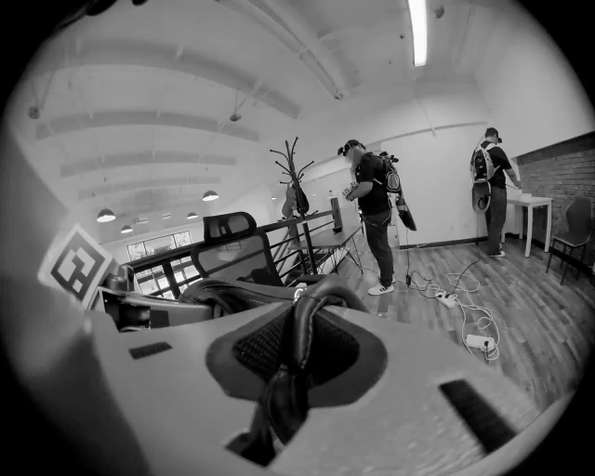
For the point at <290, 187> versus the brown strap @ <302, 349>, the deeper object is the point at <290, 187>.
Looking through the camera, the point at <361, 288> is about 163 cm away.
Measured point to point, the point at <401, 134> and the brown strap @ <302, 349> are 332 cm apart.
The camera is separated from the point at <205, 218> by 69 cm.
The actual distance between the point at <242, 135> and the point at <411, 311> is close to 494 cm.
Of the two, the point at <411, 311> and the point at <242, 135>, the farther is the point at <242, 135>.
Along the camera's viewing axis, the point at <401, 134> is 194 cm out.
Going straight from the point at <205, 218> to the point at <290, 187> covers 76 cm.
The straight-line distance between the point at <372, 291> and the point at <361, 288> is 20 cm.
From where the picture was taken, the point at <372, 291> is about 144 cm away.
